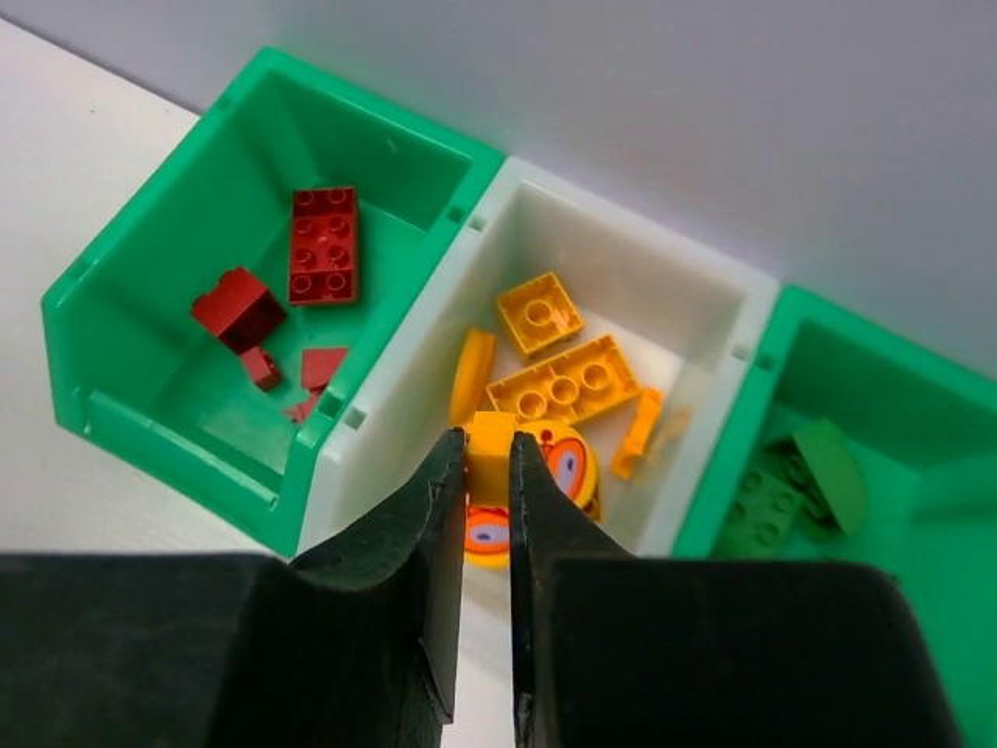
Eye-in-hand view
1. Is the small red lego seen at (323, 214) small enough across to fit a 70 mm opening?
Yes
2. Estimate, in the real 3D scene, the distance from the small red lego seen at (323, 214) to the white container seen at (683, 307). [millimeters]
Approximately 181 mm
